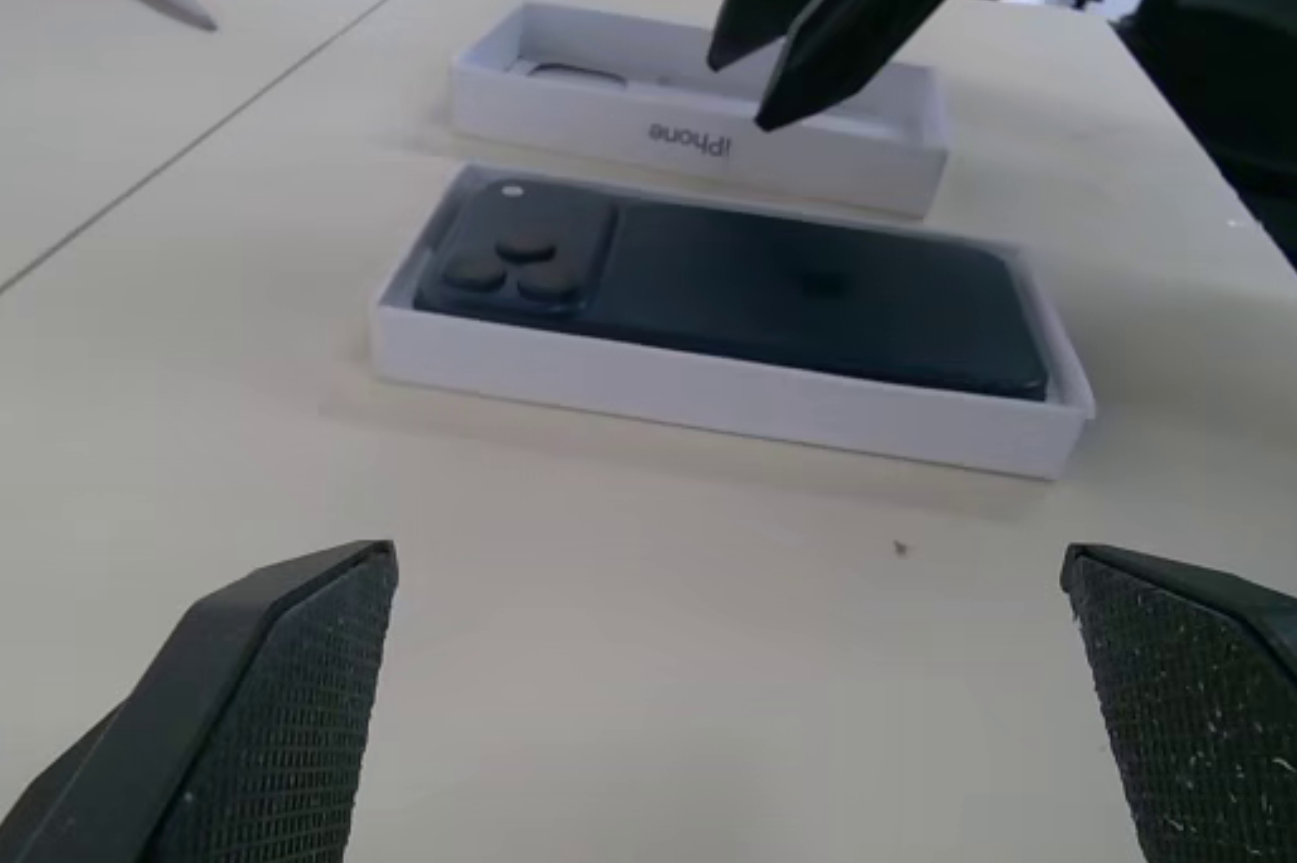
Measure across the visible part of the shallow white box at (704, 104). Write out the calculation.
Physical span ~ 18.3 cm
Edge pixels: (456, 60), (948, 148)
Span in pixels = sqrt((948 - 456)**2 + (148 - 60)**2) = 500 px
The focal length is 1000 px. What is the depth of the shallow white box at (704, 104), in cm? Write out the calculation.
Distance from the camera = focal length * physical span / span in pixels = 1000 * 18.3 / 500 = 36.6 cm
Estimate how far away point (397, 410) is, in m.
0.24
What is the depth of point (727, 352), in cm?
24.1
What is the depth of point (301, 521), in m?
0.21
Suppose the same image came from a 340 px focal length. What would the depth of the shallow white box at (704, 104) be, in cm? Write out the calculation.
Distance from the camera = focal length * physical span / span in pixels = 340 * 18.3 / 500 = 12.4 cm
